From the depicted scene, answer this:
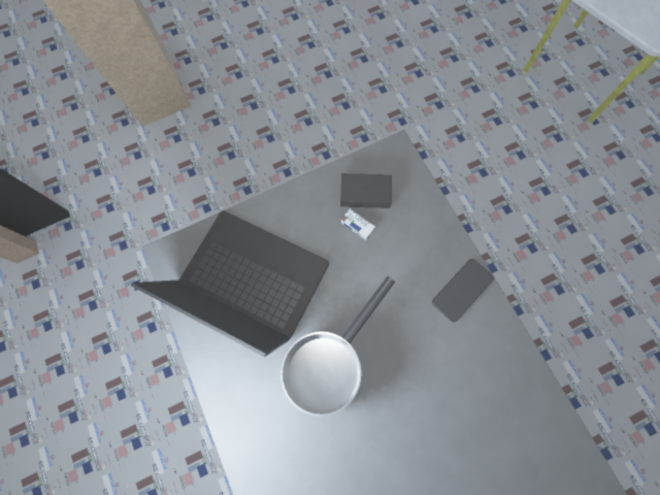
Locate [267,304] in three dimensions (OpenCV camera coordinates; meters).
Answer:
(-0.150, 0.137, 1.058)

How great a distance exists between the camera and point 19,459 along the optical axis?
168.5 cm

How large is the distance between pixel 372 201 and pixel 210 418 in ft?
2.084

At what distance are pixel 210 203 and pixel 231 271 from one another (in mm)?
966

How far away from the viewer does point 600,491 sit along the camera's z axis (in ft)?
3.060

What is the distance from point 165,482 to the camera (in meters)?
1.646

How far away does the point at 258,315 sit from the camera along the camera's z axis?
1.052 metres

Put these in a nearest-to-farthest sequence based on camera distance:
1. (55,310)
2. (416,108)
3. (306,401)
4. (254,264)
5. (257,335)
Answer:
(257,335), (306,401), (254,264), (55,310), (416,108)

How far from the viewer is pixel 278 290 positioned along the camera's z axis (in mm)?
1068

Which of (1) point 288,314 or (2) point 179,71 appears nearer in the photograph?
(1) point 288,314

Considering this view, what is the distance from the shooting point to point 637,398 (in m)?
1.679

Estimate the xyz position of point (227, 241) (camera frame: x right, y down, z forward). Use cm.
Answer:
(-25.8, -1.4, 111.0)

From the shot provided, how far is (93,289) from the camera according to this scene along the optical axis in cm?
187.2

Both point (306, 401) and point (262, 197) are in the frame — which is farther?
point (262, 197)

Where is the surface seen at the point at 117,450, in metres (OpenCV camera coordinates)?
(-0.813, 0.773, 1.683)

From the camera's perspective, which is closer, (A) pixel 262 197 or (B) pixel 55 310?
(A) pixel 262 197

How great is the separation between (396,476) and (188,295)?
0.604m

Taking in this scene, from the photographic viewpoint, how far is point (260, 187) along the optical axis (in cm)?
198.7

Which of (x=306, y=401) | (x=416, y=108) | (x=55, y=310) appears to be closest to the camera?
(x=306, y=401)

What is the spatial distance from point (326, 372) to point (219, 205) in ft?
3.831

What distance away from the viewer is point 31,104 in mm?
2155

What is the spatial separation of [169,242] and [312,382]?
50.3 cm

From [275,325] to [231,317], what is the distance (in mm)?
117
